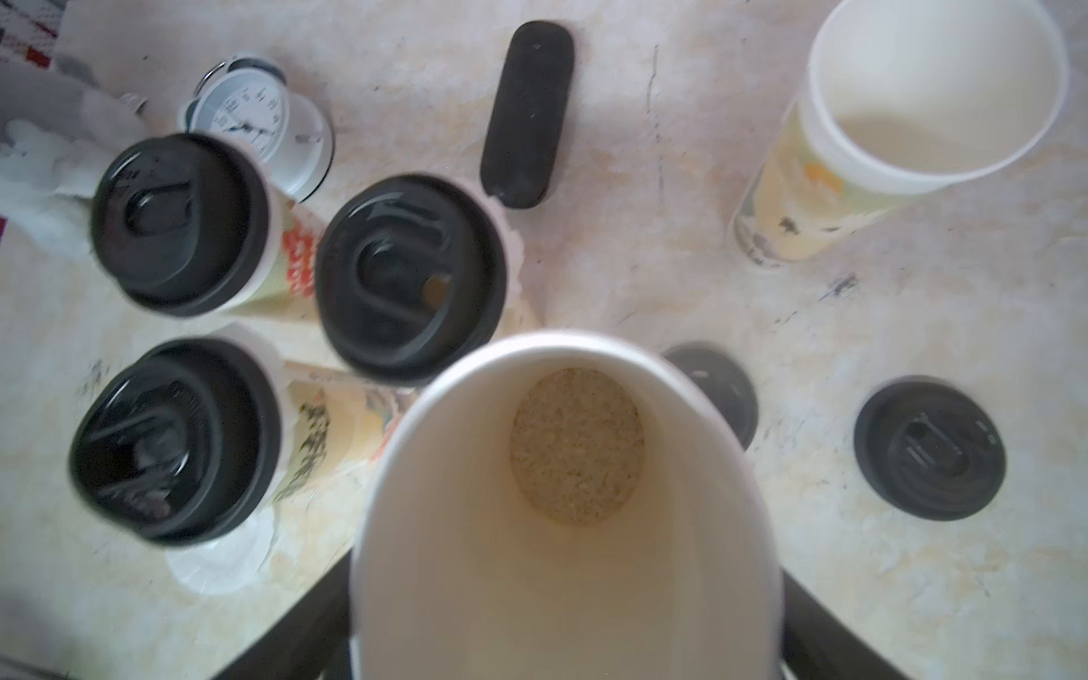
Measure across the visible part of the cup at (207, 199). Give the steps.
Physical span ~ 8.4 cm
Endpoints: (204, 313), (209, 137)
Span in the image = sqrt((209 - 204)**2 + (313 - 137)**2) = 176 px
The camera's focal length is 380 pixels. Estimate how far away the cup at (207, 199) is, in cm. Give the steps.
Depth = focal length * physical span / span in the image = 380 * 8.4 / 176 = 18.1 cm
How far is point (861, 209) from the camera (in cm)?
18.3
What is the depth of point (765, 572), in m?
0.07
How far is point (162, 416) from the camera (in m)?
0.17
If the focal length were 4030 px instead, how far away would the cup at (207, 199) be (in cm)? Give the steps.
Depth = focal length * physical span / span in the image = 4030 * 8.4 / 176 = 192.3 cm
